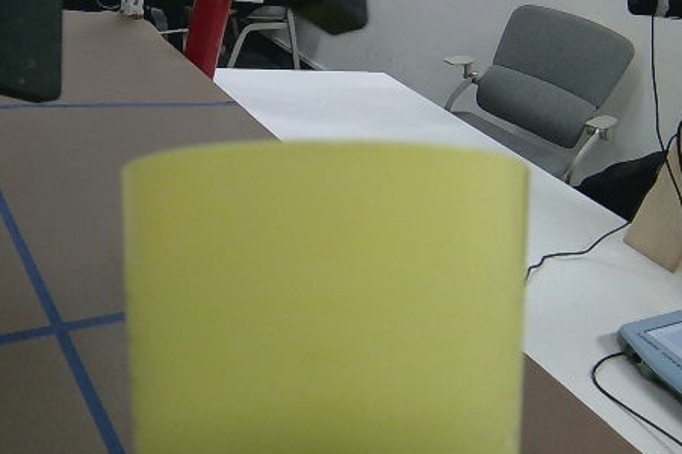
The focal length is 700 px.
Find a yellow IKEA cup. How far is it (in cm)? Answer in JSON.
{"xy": [325, 289], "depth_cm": 10.8}
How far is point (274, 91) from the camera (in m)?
1.424
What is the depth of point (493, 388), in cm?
11.9
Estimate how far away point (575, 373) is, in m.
0.825
